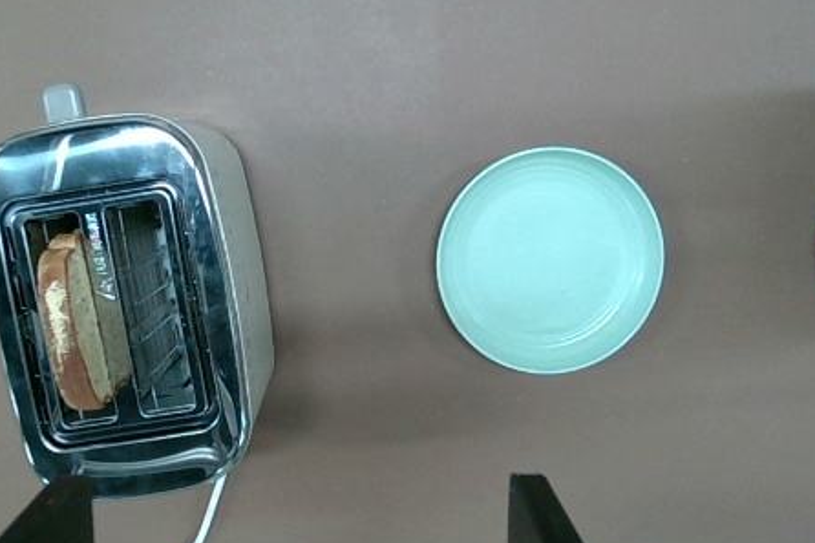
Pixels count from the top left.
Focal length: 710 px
Grasp planning: width of the empty pale green plate? Roughly is fine.
Answer: 0.20 m.
How much distance lies between the empty pale green plate located at (550, 256) and the toaster located at (123, 306), point to point? Roughly is fine.
Answer: 0.37 m.
Which of the empty pale green plate and the toaster is at the front, depth-wise?
Answer: The toaster.
